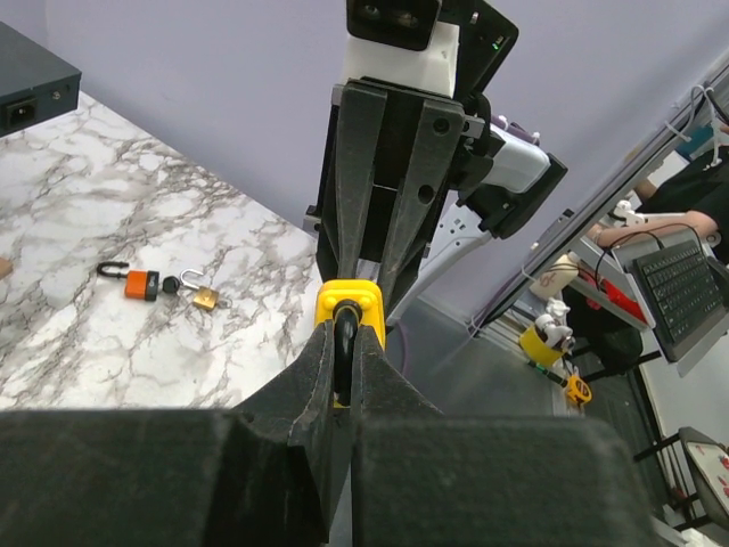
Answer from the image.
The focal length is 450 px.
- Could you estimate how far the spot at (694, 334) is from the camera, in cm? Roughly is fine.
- Around 65 cm
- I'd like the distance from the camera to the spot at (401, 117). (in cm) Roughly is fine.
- Around 22 cm
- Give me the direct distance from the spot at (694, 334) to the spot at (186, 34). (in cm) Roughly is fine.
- Around 97 cm
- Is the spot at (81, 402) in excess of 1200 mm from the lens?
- No
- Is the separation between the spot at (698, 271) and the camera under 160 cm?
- Yes
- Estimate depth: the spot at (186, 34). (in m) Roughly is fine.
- Around 0.80 m
